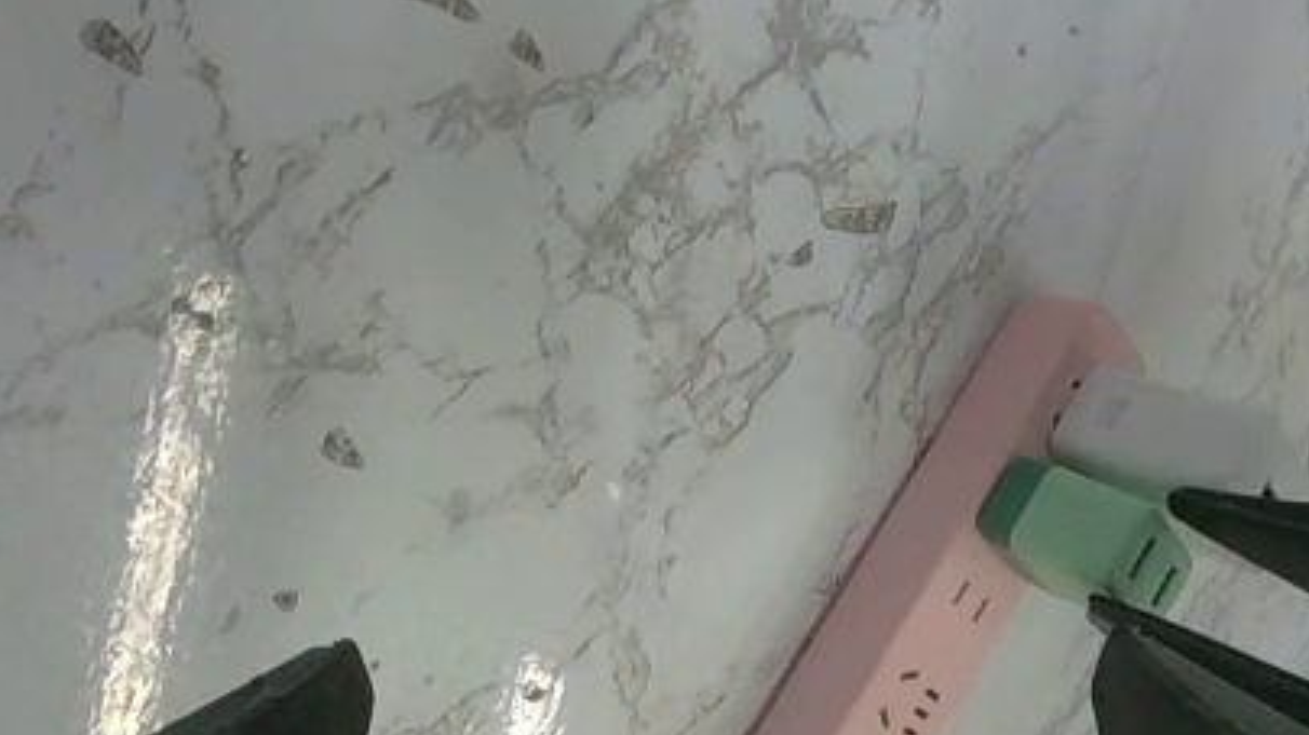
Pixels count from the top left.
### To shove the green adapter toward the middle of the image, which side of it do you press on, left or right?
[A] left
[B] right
[B]

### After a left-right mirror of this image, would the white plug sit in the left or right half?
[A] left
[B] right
[A]

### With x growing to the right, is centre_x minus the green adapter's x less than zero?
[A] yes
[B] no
[A]

